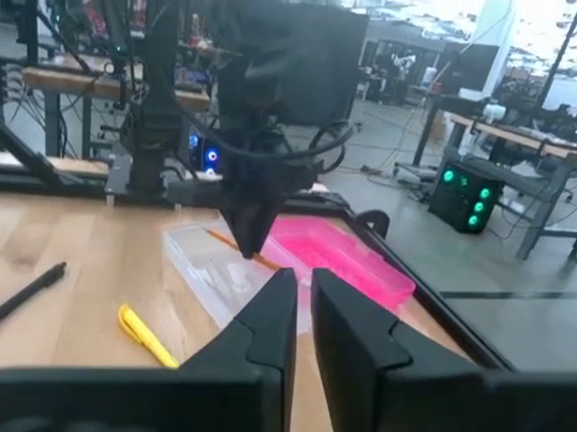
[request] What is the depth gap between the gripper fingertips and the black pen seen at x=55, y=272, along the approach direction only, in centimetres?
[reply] 29.4 centimetres
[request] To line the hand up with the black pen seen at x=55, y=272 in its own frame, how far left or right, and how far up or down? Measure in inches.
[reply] left by 9.6 inches, down by 6.0 inches
